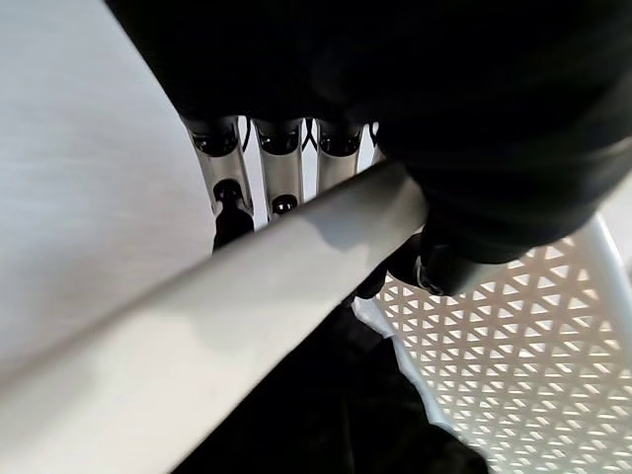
Q: How far away does the point at (395, 371) sit from the point where this was shot in m? Tell me briefly.
A: It's 0.068 m away.
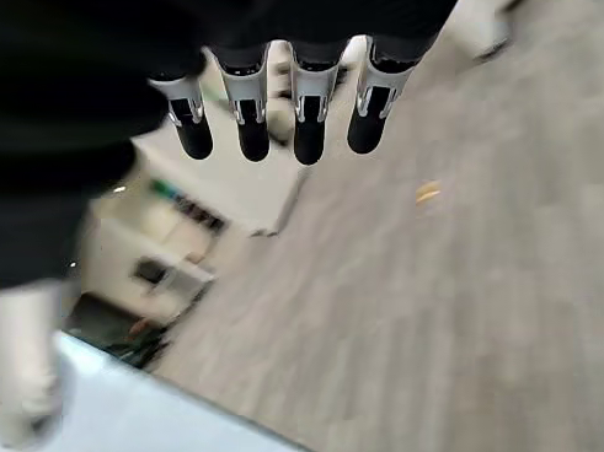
Q: How far away does the point at (58, 267) sit from the point where this was shot in m? Tell me briefly.
A: It's 0.145 m away.
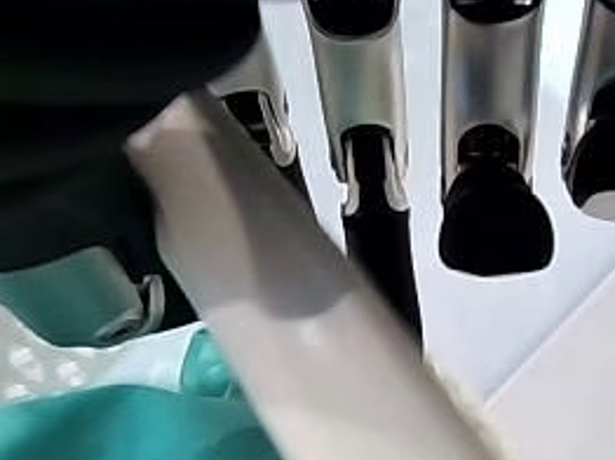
Q: How far away does the point at (353, 416) sit from the point where this was shot in m? Tell me briefly.
A: It's 0.084 m away.
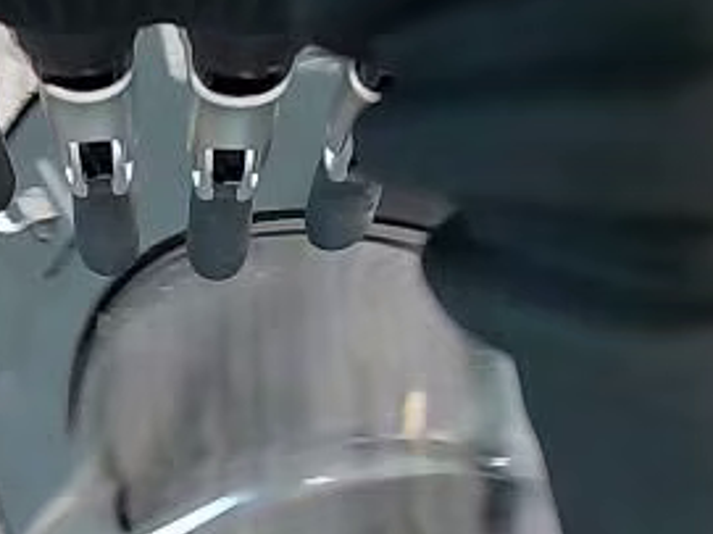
Q: How far away does the point at (535, 248) sit from the point where this was shot in m? Tell me briefly.
A: It's 0.069 m away.
